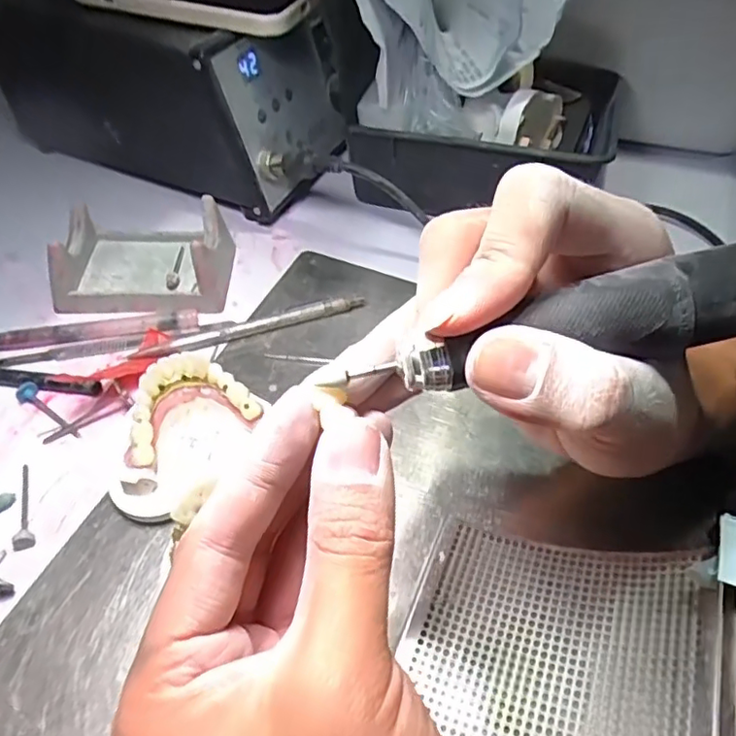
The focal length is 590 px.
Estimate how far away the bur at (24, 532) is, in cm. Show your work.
Edge pixels: (23, 465), (31, 548)
Real span ≈ 3.8 cm
Span in the image = √((31 − 23)² + (548 − 465)²) = 83 px
Distance from the camera = focal length × real span ÷ span in the image = 590 × 3.8 ÷ 83 = 27.0 cm
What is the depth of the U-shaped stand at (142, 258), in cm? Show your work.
Edge pixels: (47, 251), (236, 251)
Real span ≈ 11.5 cm
Span in the image = 236 − 47 = 189 px
Distance from the camera = focal length × real span ÷ span in the image = 590 × 11.5 ÷ 189 = 35.9 cm
